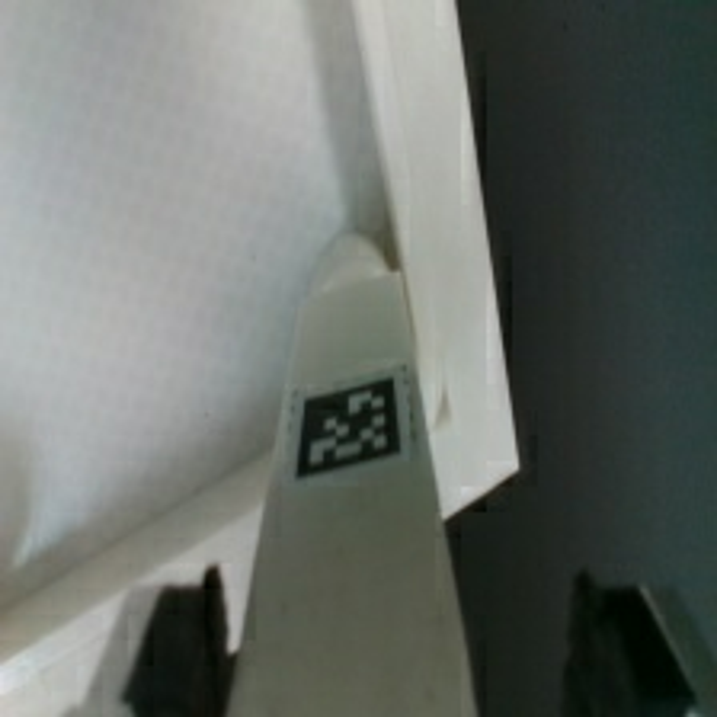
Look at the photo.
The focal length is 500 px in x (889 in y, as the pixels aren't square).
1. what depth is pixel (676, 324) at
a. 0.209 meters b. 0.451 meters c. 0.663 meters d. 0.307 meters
a
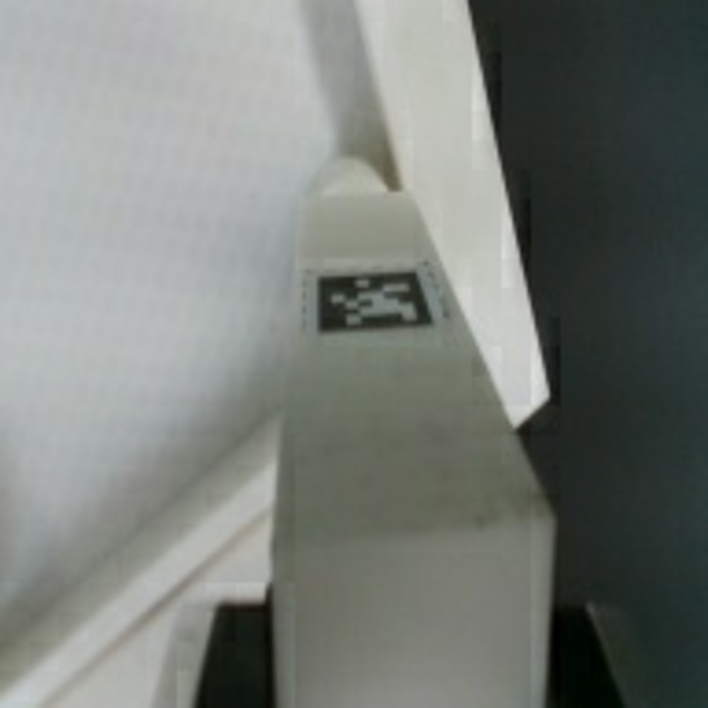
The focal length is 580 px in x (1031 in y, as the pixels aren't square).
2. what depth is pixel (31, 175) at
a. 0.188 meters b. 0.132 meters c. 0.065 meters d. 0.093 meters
a
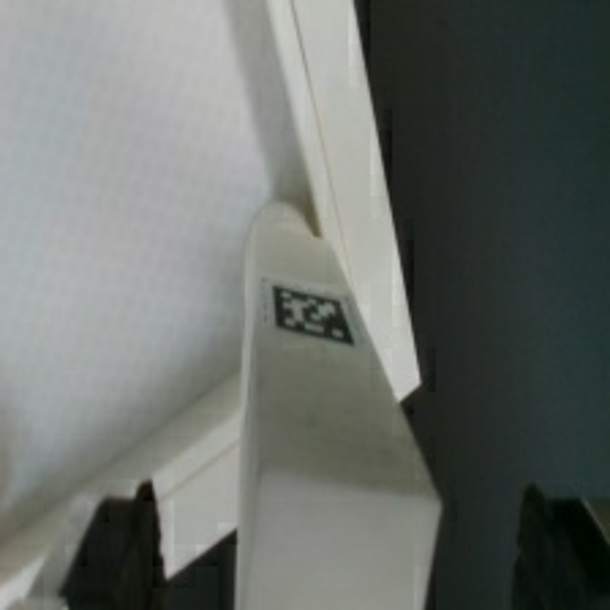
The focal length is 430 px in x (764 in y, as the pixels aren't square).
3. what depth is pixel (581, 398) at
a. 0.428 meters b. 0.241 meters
b
